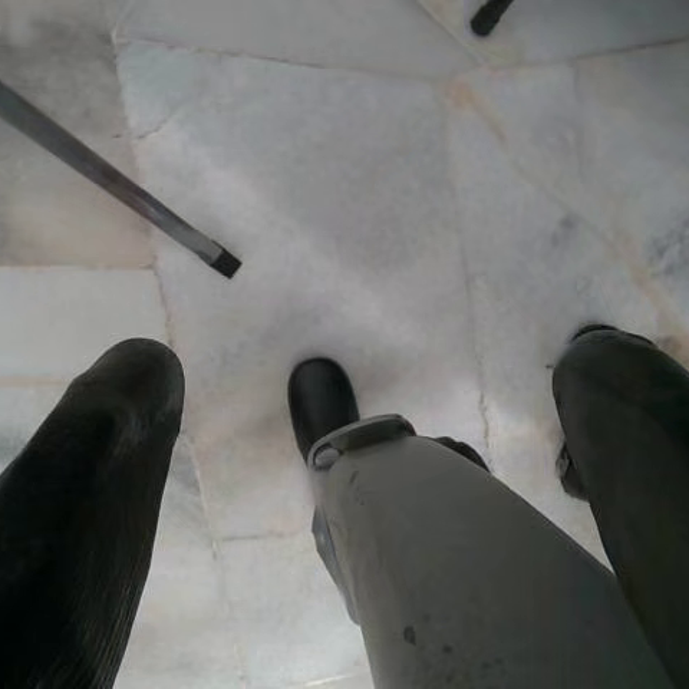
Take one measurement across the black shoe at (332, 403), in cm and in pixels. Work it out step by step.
True span ≈ 6.5 cm
Endpoints: (292, 413), (355, 398)
Span in pixels = √((355 - 292)² + (413 - 398)²) = 65 px
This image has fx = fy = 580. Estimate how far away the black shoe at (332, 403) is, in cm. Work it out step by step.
Distance from the camera = focal length × true span / span in pixels = 580 × 6.5 / 65 = 58.0 cm
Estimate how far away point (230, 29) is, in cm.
55.4
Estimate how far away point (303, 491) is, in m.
0.605
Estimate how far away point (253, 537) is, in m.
0.605
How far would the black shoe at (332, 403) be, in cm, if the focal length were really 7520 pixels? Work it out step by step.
Distance from the camera = focal length × true span / span in pixels = 7520 × 6.5 / 65 = 752.0 cm
